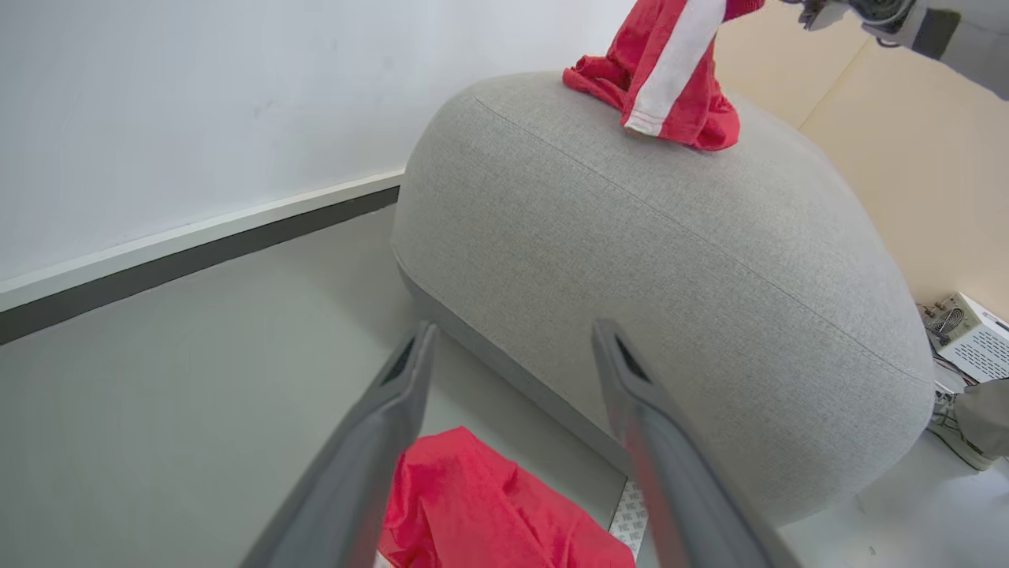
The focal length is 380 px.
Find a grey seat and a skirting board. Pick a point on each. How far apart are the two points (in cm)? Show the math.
Grey seat: at (572, 222), depth ≈ 34.3 cm
Skirting board: at (124, 265), depth ≈ 40.9 cm
Gap across the image ≈ 48.9 cm
Depth gap = 40.9 - 34.3 = 6.6 cm
Total distance = √(gap across the image² + depth gap²) = √(48.9² + 6.6²) = 49.3 cm
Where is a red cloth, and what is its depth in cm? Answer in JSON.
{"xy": [474, 515], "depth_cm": 23.0}
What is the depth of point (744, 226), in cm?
32.6
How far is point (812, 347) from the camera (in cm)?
29.6
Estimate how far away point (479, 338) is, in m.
0.457
